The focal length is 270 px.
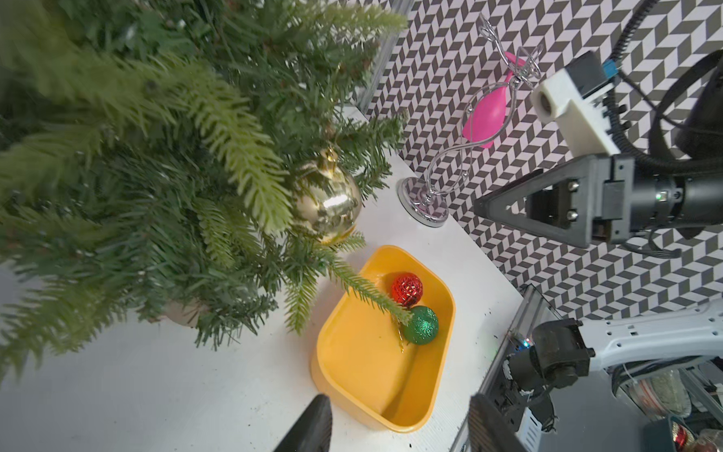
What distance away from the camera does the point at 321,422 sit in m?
0.08

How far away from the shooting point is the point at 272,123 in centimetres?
14.6

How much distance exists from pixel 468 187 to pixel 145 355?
722 mm

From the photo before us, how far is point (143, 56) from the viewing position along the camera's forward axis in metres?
0.12

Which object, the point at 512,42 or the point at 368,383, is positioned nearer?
the point at 368,383

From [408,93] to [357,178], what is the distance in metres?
0.65

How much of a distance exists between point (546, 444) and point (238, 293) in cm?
54.5

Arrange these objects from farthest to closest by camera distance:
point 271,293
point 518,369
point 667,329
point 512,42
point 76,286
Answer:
point 512,42, point 518,369, point 667,329, point 271,293, point 76,286

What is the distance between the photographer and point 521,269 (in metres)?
0.73

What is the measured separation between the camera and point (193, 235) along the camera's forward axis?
0.16 metres

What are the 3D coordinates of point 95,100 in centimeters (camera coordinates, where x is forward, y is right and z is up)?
(11.1, -10.0, 4.4)

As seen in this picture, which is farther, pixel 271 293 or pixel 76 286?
pixel 271 293

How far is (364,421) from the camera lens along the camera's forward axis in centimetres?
32.1

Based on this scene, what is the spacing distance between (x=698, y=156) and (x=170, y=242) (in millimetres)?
362

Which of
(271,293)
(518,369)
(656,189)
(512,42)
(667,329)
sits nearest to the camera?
(271,293)

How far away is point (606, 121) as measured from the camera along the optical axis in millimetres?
219

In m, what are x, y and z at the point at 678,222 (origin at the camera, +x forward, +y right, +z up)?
(0.213, 0.266, 0.004)

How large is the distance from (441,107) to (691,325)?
0.61 m

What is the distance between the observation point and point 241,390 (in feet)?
1.00

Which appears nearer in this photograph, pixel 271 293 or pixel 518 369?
pixel 271 293

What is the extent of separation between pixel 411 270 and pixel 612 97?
33.8 cm

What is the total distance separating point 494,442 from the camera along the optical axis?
0.209 ft

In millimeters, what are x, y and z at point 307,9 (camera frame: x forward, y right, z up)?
(150, -28, 105)
